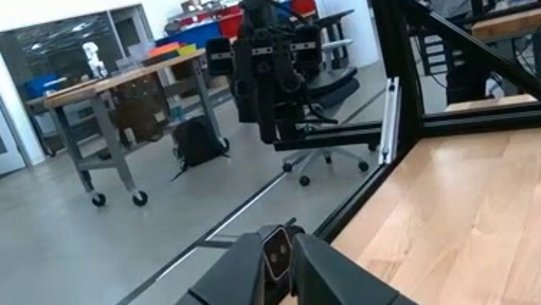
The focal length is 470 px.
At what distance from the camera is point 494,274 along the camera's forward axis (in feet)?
1.332

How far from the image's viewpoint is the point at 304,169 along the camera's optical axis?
342.5 cm

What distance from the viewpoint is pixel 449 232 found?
489mm

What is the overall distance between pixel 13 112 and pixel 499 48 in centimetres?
551.7

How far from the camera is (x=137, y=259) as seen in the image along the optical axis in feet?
8.928

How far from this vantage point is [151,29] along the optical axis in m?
6.312

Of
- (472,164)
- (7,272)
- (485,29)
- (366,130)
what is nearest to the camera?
(472,164)

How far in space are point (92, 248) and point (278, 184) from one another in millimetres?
1357

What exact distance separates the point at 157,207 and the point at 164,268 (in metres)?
1.086

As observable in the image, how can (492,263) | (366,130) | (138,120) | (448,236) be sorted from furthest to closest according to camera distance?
1. (138,120)
2. (366,130)
3. (448,236)
4. (492,263)

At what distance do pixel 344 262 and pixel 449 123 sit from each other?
0.742 m

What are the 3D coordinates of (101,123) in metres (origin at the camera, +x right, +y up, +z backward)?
(-1.314, 0.228, -3.550)

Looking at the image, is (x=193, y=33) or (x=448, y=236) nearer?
(x=448, y=236)

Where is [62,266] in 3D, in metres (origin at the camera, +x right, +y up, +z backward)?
(-1.351, -0.742, -2.908)

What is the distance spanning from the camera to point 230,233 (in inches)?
108.12

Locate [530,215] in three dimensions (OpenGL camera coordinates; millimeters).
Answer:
(260, -63, -481)

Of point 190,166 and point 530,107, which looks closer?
point 530,107

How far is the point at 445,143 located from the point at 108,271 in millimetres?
2394

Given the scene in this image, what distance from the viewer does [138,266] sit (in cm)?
262.5

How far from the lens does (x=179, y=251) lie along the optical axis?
2678 mm

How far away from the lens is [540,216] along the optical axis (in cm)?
47.4

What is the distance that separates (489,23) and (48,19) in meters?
5.417

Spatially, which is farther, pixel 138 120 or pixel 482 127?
pixel 138 120
